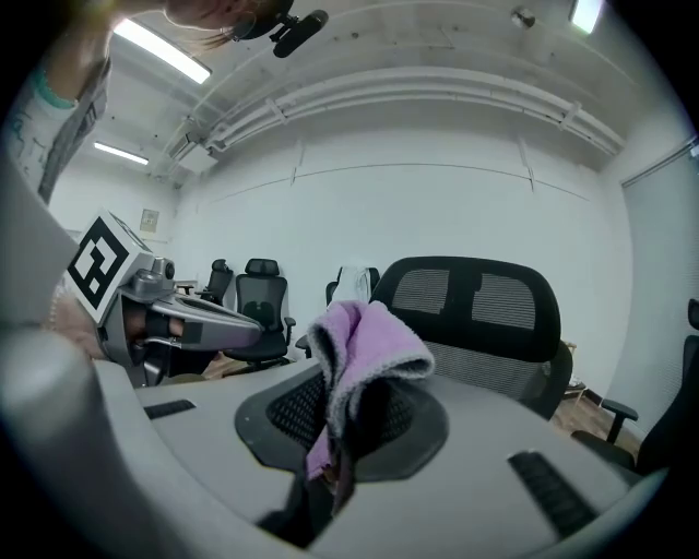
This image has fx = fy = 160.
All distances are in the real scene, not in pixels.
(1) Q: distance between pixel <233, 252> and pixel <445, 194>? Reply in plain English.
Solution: roughly 2.49m
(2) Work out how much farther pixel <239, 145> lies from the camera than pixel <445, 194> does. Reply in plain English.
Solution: The gap is 0.94m.
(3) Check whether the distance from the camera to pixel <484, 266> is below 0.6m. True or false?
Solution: true
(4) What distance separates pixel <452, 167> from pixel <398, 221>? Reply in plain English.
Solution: About 0.73m, straight-line.
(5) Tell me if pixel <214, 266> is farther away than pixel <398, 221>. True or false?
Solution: true
